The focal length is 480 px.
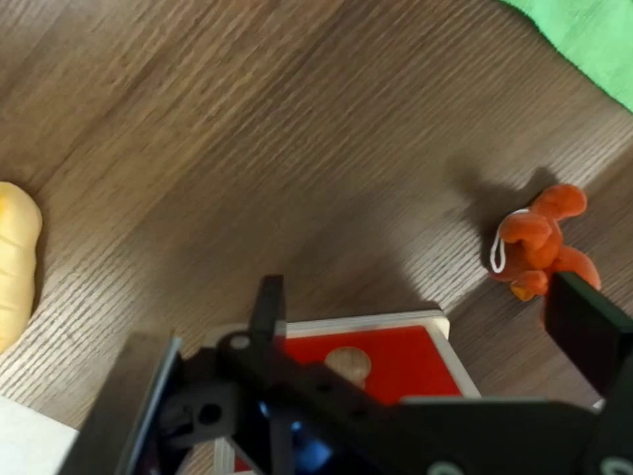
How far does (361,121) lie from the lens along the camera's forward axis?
0.787ft

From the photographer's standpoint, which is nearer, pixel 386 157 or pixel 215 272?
pixel 386 157

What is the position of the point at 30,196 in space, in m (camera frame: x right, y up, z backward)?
(-0.140, 0.020, -0.245)

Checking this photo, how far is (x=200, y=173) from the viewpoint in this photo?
0.246 m

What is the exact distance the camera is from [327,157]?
9.74 inches

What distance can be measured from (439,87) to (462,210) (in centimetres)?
7.1

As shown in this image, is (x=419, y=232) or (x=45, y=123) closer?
(x=45, y=123)

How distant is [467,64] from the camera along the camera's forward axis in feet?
0.759

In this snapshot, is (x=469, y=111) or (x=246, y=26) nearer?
(x=246, y=26)

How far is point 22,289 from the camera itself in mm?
251

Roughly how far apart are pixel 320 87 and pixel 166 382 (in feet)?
0.552

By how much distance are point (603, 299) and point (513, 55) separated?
0.144 meters

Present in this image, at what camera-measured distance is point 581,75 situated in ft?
0.777

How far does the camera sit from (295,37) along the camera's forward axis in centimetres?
22.0

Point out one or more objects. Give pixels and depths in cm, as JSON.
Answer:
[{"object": "orange plush toy", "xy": [541, 238], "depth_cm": 23.1}]

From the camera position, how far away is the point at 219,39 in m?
0.218

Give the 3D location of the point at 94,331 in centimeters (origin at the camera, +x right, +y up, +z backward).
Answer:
(-12.8, -5.4, -28.6)

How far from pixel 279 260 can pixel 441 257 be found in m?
0.095
